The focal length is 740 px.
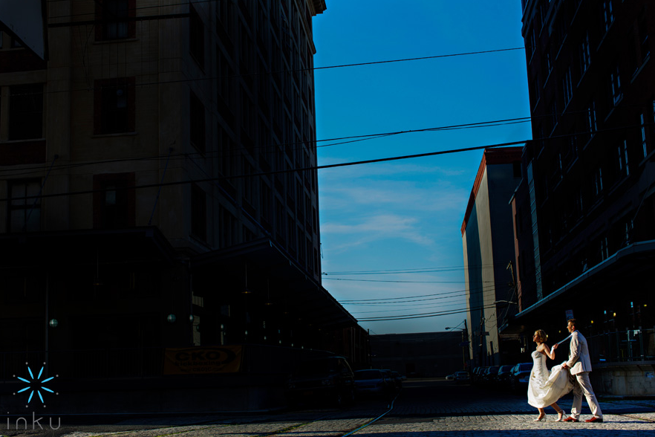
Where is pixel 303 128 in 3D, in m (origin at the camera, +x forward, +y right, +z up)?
(62.01, -2.02, 7.55)

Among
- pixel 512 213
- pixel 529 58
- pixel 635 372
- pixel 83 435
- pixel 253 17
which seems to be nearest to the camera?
pixel 83 435

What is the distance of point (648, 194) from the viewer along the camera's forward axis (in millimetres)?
27182

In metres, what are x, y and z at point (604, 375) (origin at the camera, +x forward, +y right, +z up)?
(26.01, 9.71, -5.51)

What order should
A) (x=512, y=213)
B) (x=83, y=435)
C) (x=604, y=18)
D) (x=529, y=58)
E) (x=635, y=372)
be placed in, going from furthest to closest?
(x=512, y=213)
(x=529, y=58)
(x=604, y=18)
(x=635, y=372)
(x=83, y=435)

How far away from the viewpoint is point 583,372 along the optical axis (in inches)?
511

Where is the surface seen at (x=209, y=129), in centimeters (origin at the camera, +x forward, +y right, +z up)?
(3133, -498, 375)

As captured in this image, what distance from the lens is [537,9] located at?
48962 millimetres

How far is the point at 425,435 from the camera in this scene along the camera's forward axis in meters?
11.8

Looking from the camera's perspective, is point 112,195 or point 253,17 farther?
point 253,17

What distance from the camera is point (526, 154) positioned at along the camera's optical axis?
56.5m

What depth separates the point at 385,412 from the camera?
65.1 feet

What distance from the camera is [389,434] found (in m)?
12.4

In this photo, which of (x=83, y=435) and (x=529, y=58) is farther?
(x=529, y=58)

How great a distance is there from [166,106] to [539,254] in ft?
110

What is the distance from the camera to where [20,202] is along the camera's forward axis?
1108 inches

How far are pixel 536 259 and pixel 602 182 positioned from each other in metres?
21.5

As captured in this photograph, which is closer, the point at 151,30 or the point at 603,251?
the point at 151,30

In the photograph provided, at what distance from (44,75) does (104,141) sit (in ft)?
12.1

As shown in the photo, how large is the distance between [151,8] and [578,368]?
2246 centimetres

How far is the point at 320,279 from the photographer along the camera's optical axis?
65.4m

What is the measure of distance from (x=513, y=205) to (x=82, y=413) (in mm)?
51792

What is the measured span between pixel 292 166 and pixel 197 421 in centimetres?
3508
